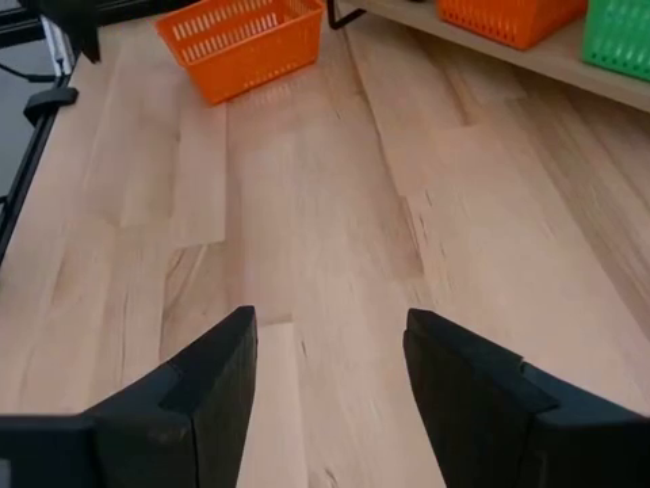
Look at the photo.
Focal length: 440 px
The spot at (20,107) and the spot at (371,424): which of them is farther from the lens?
the spot at (20,107)
Which is the more distant of the spot at (60,106) and the spot at (312,202)?
the spot at (60,106)
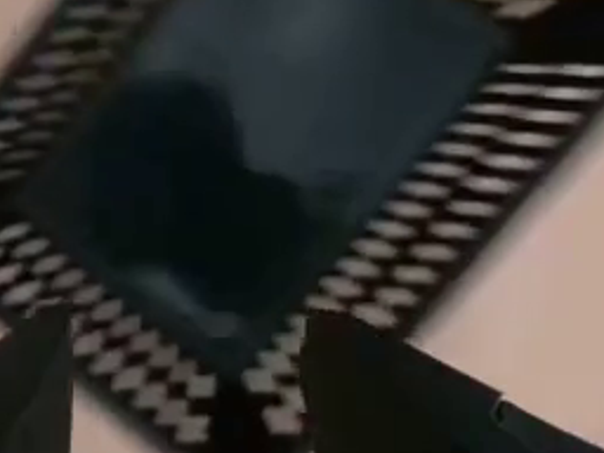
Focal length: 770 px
The spot at (1,67) and the spot at (381,406): which of them is farther from the lens?
the spot at (1,67)
Which is the more distant of the spot at (12,388) and the spot at (8,1)?
the spot at (8,1)
